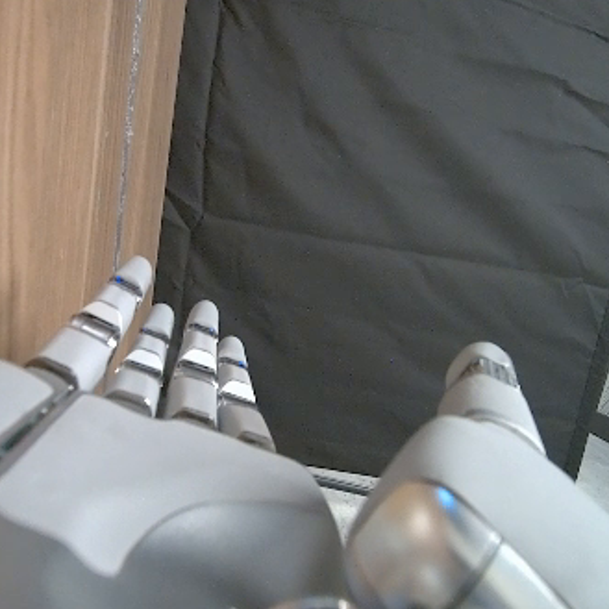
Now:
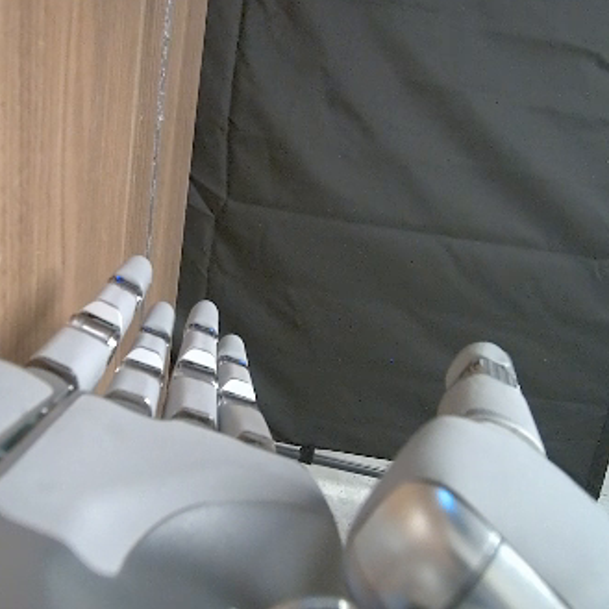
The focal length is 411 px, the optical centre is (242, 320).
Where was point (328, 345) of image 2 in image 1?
[304, 360]
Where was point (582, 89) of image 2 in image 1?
[547, 114]
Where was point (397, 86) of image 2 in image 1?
[370, 106]
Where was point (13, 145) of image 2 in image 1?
out of view
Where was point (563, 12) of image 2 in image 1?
[529, 39]
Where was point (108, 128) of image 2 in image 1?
[66, 145]
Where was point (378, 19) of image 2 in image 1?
[352, 40]
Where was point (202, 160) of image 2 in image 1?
[178, 174]
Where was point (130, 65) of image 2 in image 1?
[93, 82]
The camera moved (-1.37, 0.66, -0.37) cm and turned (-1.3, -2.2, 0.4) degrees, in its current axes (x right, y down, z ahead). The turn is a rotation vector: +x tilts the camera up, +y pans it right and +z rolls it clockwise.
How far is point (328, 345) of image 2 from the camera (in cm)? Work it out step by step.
Same point in image 1: (304, 360)
Lens distortion: small
Corrected for the turn = (304, 360) rotated by (1.3, 2.2, -0.4) degrees = (320, 350)
Shift in x = 320 - 328 = -8 px, too small to triangulate
Depth: about 69.9 cm
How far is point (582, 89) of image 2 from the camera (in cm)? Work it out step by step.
Same point in image 1: (547, 114)
Lens distortion: small, but non-square pixels can throw off triangulation
Depth: about 64.8 cm
